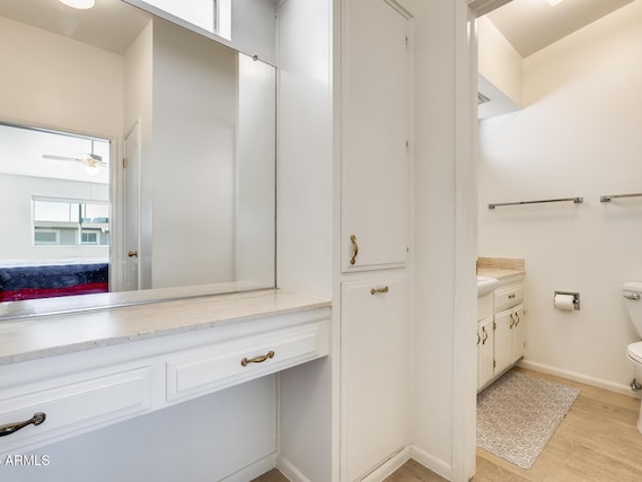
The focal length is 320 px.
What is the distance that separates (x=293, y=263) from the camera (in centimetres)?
144

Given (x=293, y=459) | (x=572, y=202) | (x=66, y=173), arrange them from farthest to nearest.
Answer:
(x=572, y=202) → (x=293, y=459) → (x=66, y=173)

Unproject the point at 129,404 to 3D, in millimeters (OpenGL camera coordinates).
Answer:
(-495, -424, -837)

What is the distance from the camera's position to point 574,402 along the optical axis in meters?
2.03

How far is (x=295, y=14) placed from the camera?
144 centimetres

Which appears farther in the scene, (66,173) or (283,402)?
(283,402)

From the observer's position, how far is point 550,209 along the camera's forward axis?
243 centimetres

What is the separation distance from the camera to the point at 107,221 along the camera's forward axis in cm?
119

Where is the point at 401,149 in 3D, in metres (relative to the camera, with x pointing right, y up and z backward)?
(0.39, 0.44, -1.52)

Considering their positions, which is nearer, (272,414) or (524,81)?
(272,414)

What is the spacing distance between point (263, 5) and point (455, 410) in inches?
81.7

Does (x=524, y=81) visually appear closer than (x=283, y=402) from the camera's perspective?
No

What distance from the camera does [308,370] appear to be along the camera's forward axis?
135 cm

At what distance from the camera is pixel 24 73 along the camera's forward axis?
1045 mm

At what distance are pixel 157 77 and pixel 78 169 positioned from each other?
1.60 ft

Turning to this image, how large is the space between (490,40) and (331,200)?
193cm

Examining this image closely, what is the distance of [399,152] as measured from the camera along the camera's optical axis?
1.51 meters

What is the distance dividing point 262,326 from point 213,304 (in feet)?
0.81

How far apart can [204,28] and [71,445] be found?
64.1 inches

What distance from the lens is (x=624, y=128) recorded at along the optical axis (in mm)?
2091

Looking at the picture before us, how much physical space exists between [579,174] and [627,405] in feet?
5.17

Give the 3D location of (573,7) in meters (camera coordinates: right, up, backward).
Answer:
(1.67, 1.54, -2.04)

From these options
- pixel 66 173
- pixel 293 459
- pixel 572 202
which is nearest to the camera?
pixel 66 173
